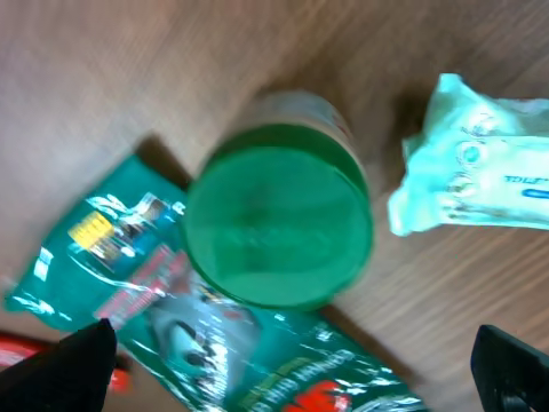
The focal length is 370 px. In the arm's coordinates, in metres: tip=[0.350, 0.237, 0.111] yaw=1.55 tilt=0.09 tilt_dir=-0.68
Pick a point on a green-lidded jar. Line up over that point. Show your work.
Green-lidded jar: pixel (278, 222)
Going straight down, the gripper lands at: (299, 255)
Offset right in the picture ≈ -0.007 m
Offset up in the picture ≈ 0.013 m
Picture right, in the arm's axes = (cos(yaw), sin(yaw)) = (cos(1.55), sin(1.55)) = (0.021, 1.000)
Picture up, in the arm's axes = (-sin(yaw), cos(yaw)) = (-1.000, 0.021)
Move = offset right · picture right + offset up · picture up = -0.007 · (0.021, 1.000) + 0.013 · (-1.000, 0.021) = (-0.013, -0.007) m
Goal = tip + move = (0.350, 0.237) + (-0.013, -0.007) = (0.337, 0.230) m
Distance to move = √((-0.013)² + (-0.007)²) = 0.015 m
Lined up before moving (within 0.02 m)? 0.015 < 0.02, so yes
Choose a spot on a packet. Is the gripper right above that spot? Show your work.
Packet: pixel (540, 164)
Going straight down, the gripper lands at: (299, 255)
Offset right in the picture ≈ 0.101 m
Offset up in the picture ≈ 0.017 m
Picture right, in the arm's axes = (cos(yaw), sin(yaw)) = (cos(1.55), sin(1.55)) = (0.021, 1.000)
Picture up, in the arm's axes = (-sin(yaw), cos(yaw)) = (-1.000, 0.021)
Move = offset right · picture right + offset up · picture up = 0.101 · (0.021, 1.000) + 0.017 · (-1.000, 0.021) = (-0.015, 0.101) m
Goal = tip + move = (0.350, 0.237) + (-0.015, 0.101) = (0.335, 0.338) m
Distance to move = √((-0.015)² + 0.101²) = 0.102 m
Lined up (within 0.02 m)? 0.102 ≥ 0.02, so no
